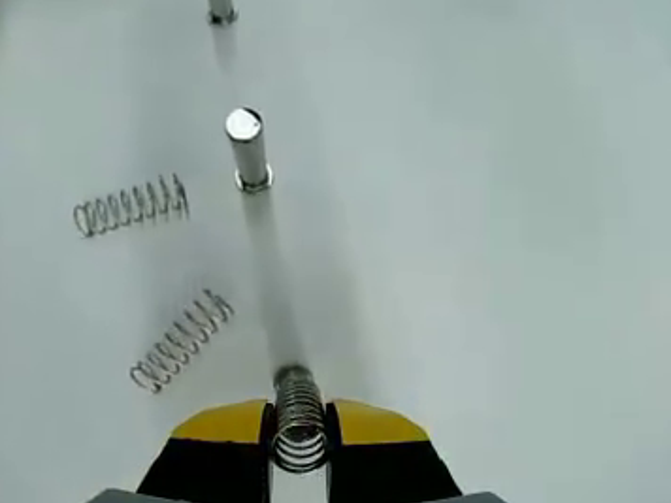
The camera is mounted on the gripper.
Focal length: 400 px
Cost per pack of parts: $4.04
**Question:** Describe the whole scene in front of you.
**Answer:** I see a pale, smooth surface with two thin coil springs lying on it and shiny upright pins standing in a line. At the bottom, my yellow and black gripper fingers hold another coil spring between their tips.

**Question:** Can you estimate how far the point at (x=16, y=259) is from the spring at (x=298, y=419) (cm)? No need to be exact. Write numbers in words.
**Answer:** Sixteen centimetres

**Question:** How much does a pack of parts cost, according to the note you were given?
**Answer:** A pack of parts costs $4.04.

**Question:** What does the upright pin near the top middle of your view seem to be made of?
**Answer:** Shiny metal

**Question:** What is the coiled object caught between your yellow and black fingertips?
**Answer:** A coil spring

**Question:** Is the spring at (x=298, y=419) nearer than 6 centimetres to the camera or not? Answer yes or no.
**Answer:** No

